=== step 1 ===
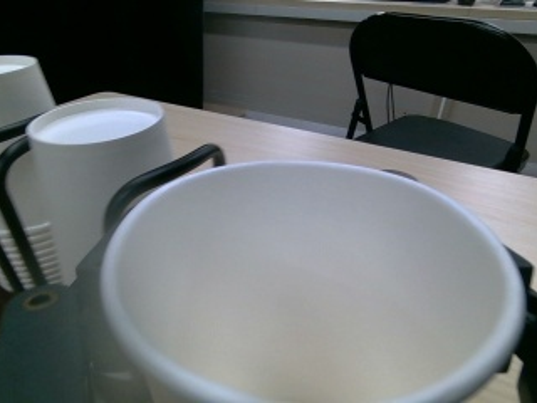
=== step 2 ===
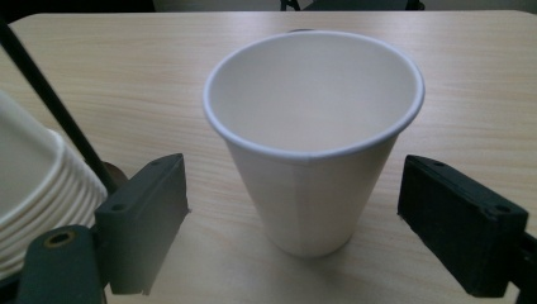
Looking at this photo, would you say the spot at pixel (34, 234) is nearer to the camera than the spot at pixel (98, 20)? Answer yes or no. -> Yes
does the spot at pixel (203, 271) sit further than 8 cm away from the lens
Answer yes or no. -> Yes
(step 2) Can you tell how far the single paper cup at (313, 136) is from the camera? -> 14.6 cm
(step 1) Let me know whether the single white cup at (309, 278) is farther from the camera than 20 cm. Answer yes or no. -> No
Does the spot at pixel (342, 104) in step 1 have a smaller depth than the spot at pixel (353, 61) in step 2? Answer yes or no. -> No
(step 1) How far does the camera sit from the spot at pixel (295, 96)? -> 165.8 cm
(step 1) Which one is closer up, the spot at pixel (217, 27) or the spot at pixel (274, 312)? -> The spot at pixel (274, 312)
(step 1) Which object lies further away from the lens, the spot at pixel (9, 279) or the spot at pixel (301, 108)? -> The spot at pixel (301, 108)
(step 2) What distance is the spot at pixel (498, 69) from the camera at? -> 24.4 cm
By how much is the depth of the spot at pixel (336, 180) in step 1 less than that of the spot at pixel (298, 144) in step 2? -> 4.2 cm
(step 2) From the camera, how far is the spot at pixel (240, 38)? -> 34.3 cm
